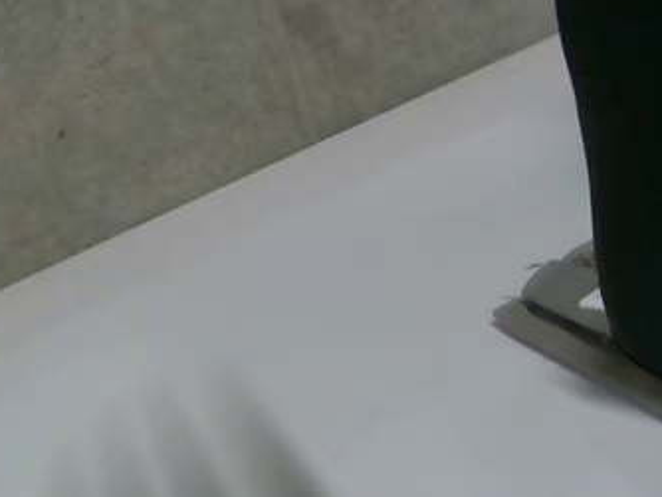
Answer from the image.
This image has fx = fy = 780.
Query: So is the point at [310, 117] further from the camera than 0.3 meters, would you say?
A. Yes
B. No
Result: A. Yes
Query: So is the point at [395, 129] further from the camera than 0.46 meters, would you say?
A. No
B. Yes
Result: B. Yes
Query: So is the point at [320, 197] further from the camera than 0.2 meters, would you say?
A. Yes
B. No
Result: A. Yes
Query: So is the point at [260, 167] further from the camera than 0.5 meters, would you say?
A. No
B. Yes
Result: B. Yes
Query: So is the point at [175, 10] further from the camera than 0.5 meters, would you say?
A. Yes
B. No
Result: A. Yes
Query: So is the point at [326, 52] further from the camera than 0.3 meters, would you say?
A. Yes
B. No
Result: A. Yes
